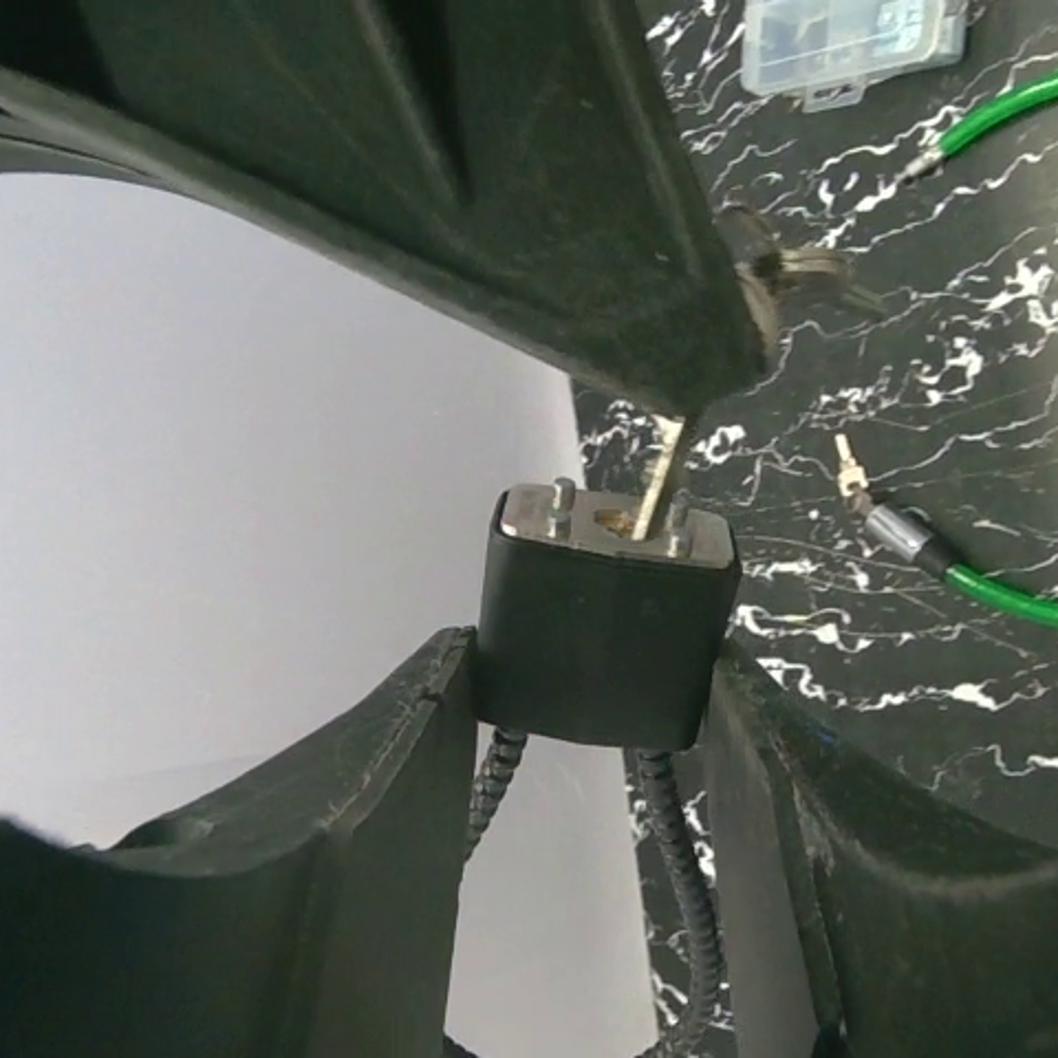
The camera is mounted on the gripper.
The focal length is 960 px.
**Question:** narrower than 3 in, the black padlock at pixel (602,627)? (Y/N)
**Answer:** Y

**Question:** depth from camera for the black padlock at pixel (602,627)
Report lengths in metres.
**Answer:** around 0.126 m

